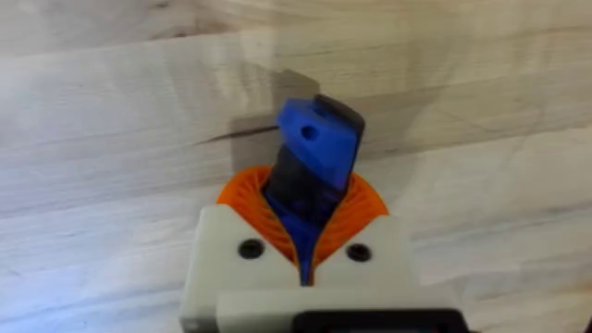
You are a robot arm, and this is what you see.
distance from camera to the point at [133, 154] (cm): 20.4
camera range to the point at [229, 67] (cm): 18.7
distance to the point at [467, 280] minus distance to the point at [282, 54] (cm): 12.8
the point at [521, 177] camera range (cm): 26.5
camera-to-point at [57, 277] distance (cm): 23.8
the point at [514, 37] observed depth (cm): 20.5
